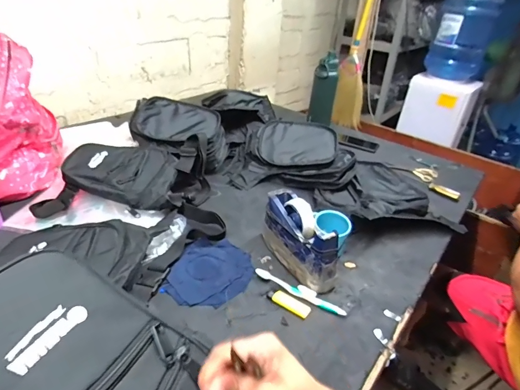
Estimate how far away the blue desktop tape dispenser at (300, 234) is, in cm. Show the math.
Opposite edges: (266, 203), (336, 277)
Physical span: about 20.6 cm
Span in the image = sqrt((336 - 266)^2 + (277 - 203)^2) = 102 px
Focal length: about 350 px
Distance from the camera = focal length * physical span / span in the image = 350 * 20.6 / 102 = 70.7 cm
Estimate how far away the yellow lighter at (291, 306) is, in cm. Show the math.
Opposite edges: (269, 292), (308, 314)
Physical span: about 8.3 cm
Span in the image = sqrt((308 - 269)^2 + (314 - 292)^2) = 45 px
Distance from the camera = focal length * physical span / span in the image = 350 * 8.3 / 45 = 64.6 cm
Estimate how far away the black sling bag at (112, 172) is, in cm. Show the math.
Opposite edges: (66, 158), (169, 189)
Physical span: about 25.5 cm
Span in the image = sqrt((169 - 66)^2 + (189 - 158)^2) = 108 px
Distance from the camera = focal length * physical span / span in the image = 350 * 25.5 / 108 = 82.6 cm
